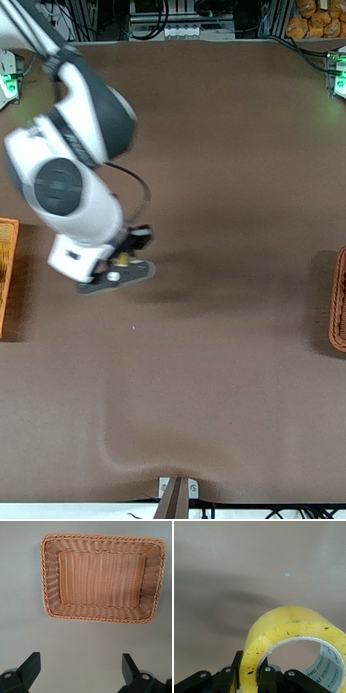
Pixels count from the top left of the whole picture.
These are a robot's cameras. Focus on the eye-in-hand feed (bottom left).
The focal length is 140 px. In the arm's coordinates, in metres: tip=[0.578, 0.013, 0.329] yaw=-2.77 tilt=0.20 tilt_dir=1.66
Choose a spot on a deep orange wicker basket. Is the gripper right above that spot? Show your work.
Deep orange wicker basket: pixel (51, 575)
Going straight down, the gripper lands at: (92, 600)
Offset right in the picture ≈ -0.123 m
Offset up in the picture ≈ 0.090 m
Picture right, in the arm's axes = (cos(yaw), sin(yaw)) = (cos(-2.77), sin(-2.77)) = (-0.932, -0.363)
Picture up, in the arm's axes = (-sin(yaw), cos(yaw)) = (0.363, -0.932)
Move = offset right × picture right + offset up × picture up = -0.123 × (-0.932, -0.363) + 0.090 × (0.363, -0.932) = (0.147, -0.039) m
New position = tip + move = (0.578, 0.013) + (0.147, -0.039) = (0.725, -0.026) m
Distance to move = √(0.147² + (-0.039)²) = 0.152 m
Lined up (within 0.02 m)? 0.152 ≥ 0.02, so no
